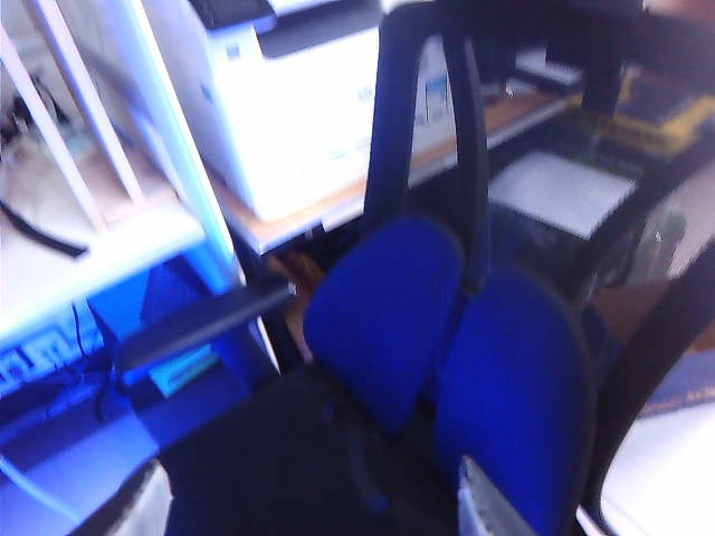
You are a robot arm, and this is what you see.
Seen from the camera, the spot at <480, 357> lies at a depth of 0.506 meters.
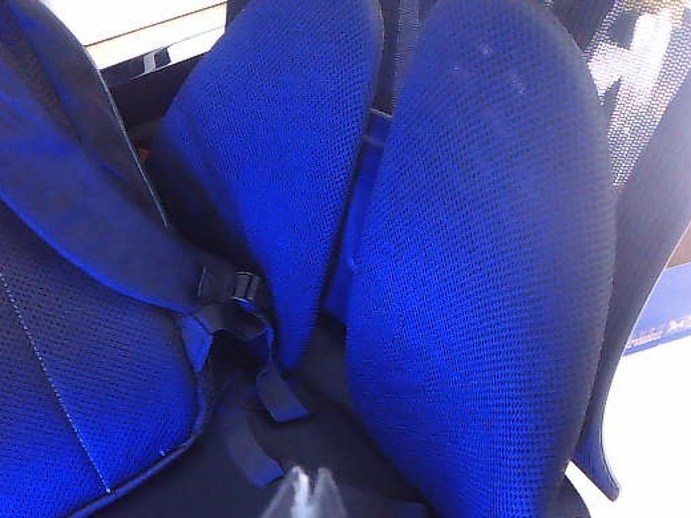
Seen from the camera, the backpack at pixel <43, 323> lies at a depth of 0.444 meters.
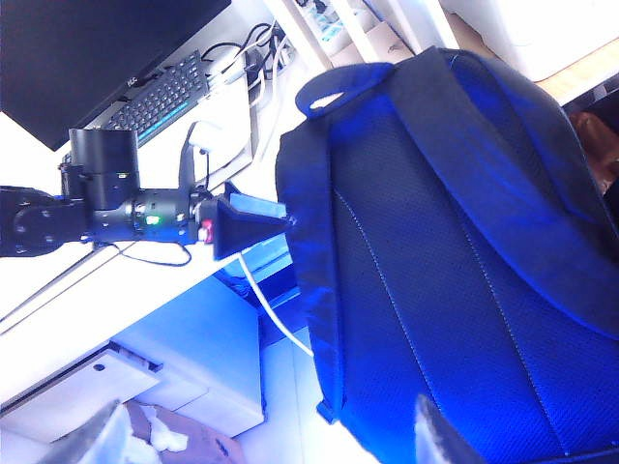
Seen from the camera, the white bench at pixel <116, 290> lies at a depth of 0.723 meters.
